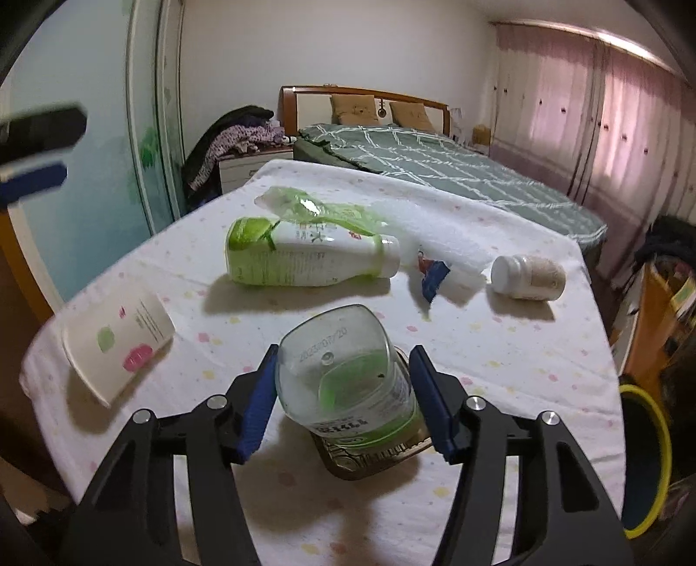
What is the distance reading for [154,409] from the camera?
0.449 feet

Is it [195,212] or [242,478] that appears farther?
[195,212]

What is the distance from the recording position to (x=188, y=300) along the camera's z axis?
221 mm

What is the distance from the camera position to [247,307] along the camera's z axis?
0.727ft

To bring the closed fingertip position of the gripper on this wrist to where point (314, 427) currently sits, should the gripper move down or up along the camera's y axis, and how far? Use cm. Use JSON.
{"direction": "down", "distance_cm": 1.9}

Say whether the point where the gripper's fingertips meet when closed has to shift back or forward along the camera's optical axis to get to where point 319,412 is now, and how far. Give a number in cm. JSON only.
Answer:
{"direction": "back", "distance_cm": 3.6}

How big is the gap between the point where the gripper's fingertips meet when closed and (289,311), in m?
0.10

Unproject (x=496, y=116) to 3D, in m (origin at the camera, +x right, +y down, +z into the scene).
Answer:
(1.955, -2.173, 2.534)

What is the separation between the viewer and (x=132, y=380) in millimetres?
148

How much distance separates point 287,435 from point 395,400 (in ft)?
0.28

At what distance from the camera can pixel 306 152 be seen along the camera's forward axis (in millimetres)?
1769

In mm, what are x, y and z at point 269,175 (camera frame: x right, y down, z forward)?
(-149, -216, 483)

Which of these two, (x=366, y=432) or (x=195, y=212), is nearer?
(x=366, y=432)

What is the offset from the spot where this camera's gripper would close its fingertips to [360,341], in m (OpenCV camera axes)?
(0.005, -0.013, -0.020)

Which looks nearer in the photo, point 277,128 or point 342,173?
point 342,173

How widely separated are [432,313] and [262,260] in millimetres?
152

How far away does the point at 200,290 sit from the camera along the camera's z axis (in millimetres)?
232

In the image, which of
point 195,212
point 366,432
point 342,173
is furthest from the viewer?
point 342,173

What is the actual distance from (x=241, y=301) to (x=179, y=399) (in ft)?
0.34

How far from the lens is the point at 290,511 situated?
104 mm

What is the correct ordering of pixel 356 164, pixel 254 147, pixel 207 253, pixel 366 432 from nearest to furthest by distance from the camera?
pixel 366 432, pixel 207 253, pixel 356 164, pixel 254 147

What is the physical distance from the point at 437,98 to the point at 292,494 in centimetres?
346.0

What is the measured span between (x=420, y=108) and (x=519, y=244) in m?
2.74

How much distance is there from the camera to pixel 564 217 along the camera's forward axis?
3.661 feet

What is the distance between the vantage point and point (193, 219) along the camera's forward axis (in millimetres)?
345

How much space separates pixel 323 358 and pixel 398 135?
95.09 inches

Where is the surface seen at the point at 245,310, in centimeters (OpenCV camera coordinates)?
(-8.6, 2.2, 21.8)
